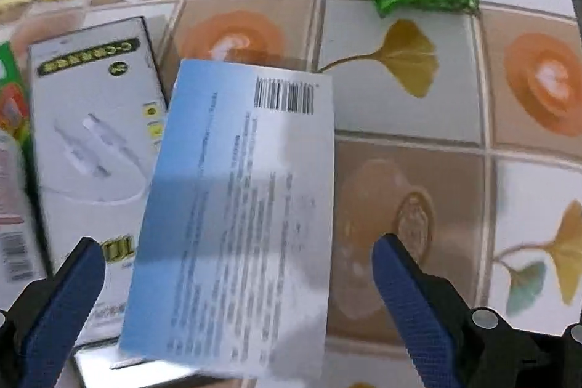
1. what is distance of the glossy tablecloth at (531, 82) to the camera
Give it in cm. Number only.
16.7
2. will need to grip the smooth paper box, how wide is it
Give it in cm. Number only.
7.0
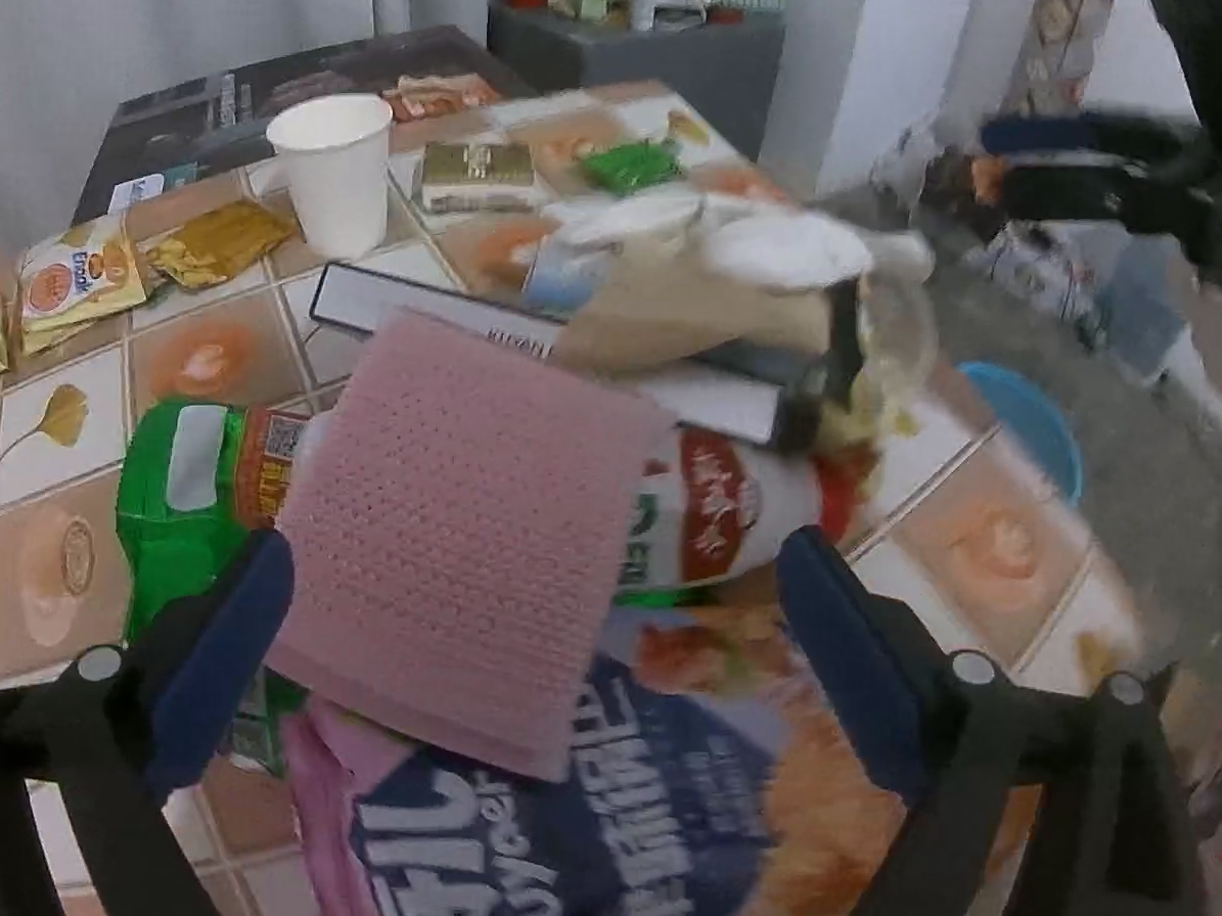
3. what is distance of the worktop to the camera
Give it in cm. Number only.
31.8
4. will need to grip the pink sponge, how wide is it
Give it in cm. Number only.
8.5
